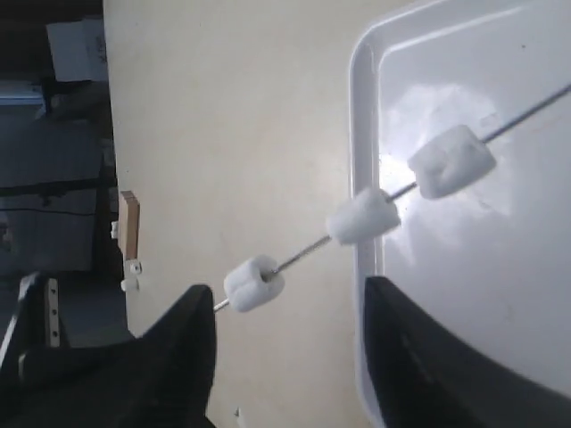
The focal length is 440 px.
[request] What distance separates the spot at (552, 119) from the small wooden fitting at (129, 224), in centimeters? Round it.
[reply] Around 69 cm.
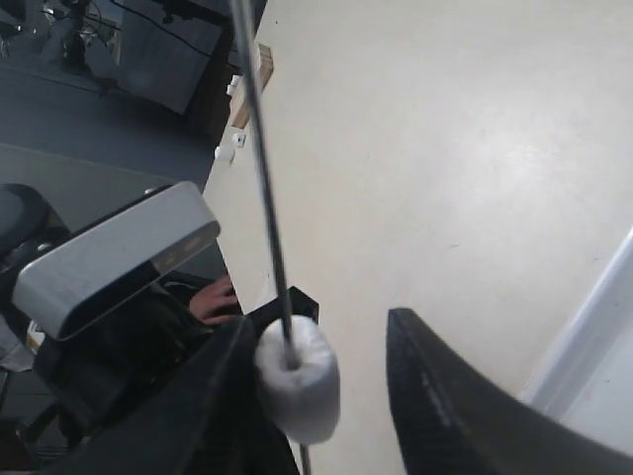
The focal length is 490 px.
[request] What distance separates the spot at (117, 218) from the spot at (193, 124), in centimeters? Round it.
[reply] Around 179 cm.
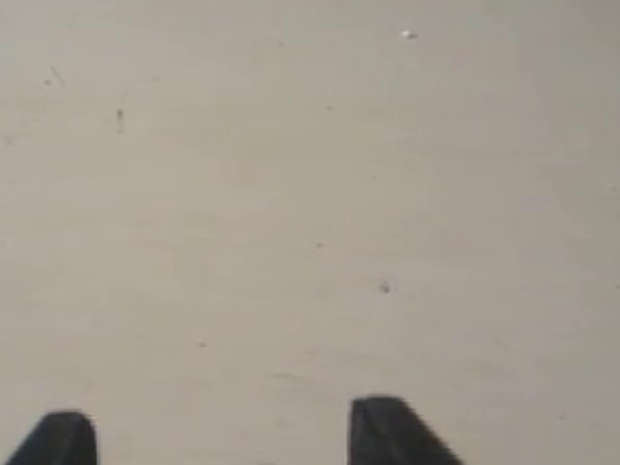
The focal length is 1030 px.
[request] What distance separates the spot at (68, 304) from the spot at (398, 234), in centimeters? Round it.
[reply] Around 14 cm.
